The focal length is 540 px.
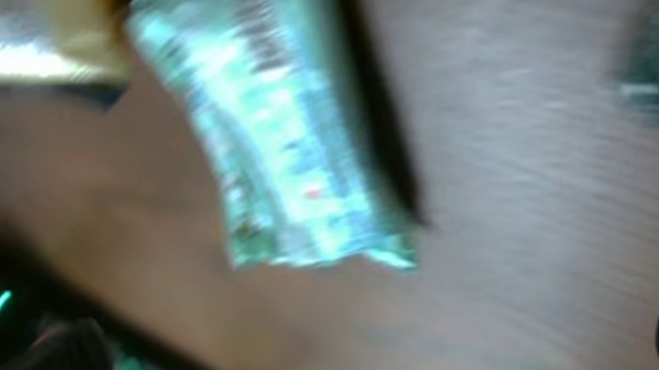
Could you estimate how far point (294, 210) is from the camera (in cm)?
19.9

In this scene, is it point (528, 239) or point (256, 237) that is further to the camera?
point (256, 237)

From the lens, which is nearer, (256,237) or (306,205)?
(306,205)

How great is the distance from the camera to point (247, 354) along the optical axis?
1.278 feet

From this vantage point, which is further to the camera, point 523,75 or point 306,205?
point 306,205

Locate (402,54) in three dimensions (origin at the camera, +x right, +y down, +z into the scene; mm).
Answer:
(23, -41, 166)

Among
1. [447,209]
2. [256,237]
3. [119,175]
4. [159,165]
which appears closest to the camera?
[447,209]

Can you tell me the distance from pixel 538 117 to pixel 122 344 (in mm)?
434

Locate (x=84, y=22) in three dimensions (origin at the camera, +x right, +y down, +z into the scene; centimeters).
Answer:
(-9.0, -6.0, 20.0)

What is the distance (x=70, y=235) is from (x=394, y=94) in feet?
1.097

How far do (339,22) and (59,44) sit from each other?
10.5 centimetres

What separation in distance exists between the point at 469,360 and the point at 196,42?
0.607 ft

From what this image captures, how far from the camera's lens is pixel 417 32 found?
0.158 meters

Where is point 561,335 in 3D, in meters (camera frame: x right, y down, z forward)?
(0.091, 0.059, 0.209)

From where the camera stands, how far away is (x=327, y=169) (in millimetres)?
181

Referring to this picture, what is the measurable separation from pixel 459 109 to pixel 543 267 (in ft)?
0.226

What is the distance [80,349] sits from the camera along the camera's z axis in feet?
0.302

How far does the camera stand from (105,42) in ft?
0.668

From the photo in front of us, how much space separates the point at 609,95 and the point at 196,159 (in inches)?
7.40

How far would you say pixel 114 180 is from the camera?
0.328 metres

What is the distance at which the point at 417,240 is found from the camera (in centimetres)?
21.9

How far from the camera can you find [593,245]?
6.84 inches

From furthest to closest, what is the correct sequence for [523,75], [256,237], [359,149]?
[256,237] → [359,149] → [523,75]
